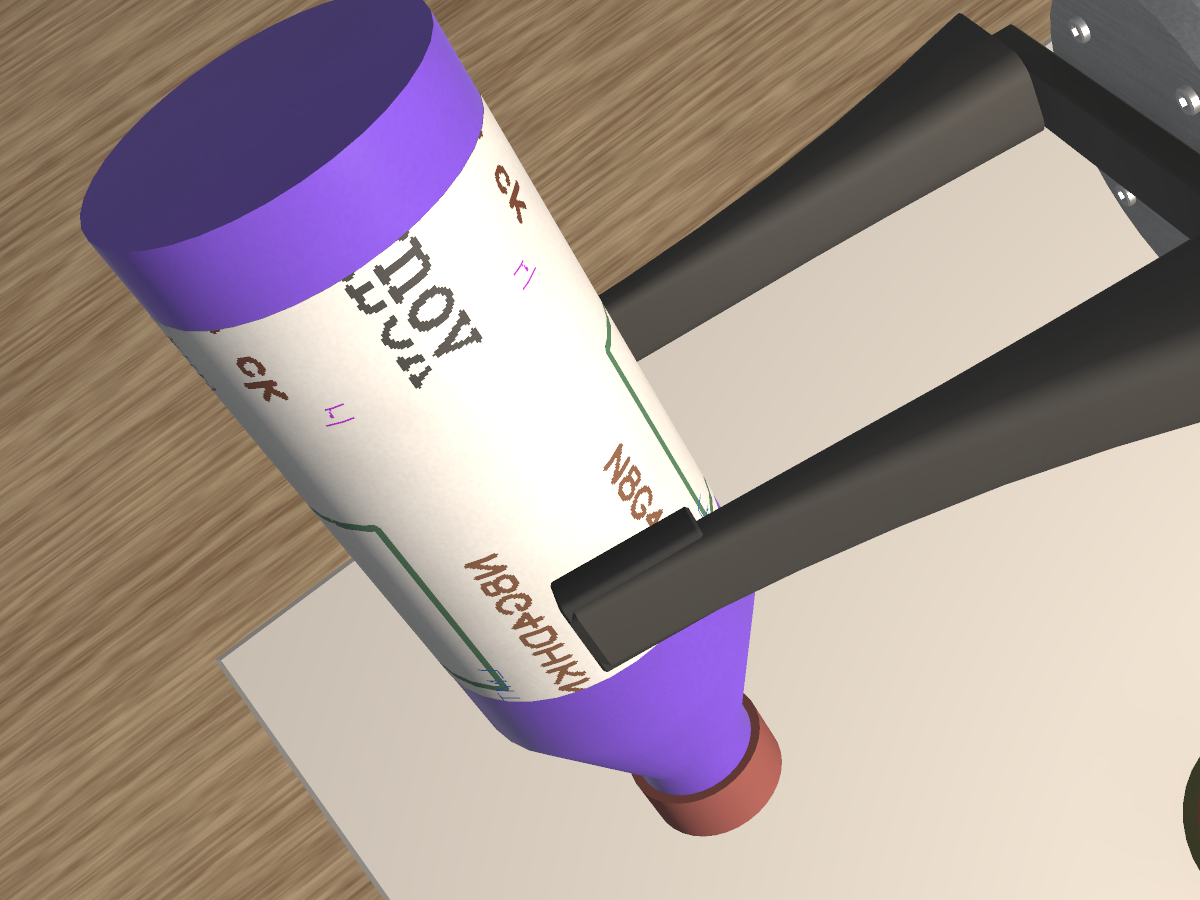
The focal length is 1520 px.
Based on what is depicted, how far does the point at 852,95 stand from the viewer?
139.1cm

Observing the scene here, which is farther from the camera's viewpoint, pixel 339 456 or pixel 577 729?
pixel 577 729

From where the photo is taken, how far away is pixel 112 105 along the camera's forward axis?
140.0 cm

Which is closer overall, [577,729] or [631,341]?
[577,729]

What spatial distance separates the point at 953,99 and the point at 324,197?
0.14 m

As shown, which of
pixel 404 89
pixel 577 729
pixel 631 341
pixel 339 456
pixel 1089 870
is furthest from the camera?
pixel 1089 870

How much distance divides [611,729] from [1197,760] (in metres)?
0.33

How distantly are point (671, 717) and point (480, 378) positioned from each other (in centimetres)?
8.2

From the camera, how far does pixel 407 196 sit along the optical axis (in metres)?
0.21

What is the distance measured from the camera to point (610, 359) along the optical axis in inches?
9.71

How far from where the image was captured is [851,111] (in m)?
0.30

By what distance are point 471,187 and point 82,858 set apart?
3.838 feet

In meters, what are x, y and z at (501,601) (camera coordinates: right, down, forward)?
(-0.016, 0.025, 0.249)

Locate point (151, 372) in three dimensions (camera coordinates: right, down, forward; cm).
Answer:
(-39.5, -6.8, 134.2)

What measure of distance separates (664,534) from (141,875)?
44.26 inches

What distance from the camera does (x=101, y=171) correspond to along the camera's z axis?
234mm

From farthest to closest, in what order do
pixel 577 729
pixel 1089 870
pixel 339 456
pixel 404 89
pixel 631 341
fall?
pixel 1089 870, pixel 631 341, pixel 577 729, pixel 339 456, pixel 404 89

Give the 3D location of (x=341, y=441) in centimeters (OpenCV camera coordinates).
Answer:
(-3.8, -0.1, 22.6)

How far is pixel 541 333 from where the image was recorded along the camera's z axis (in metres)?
0.23

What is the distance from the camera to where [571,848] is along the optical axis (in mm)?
518

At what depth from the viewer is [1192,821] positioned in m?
0.51

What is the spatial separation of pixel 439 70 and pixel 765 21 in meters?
1.26
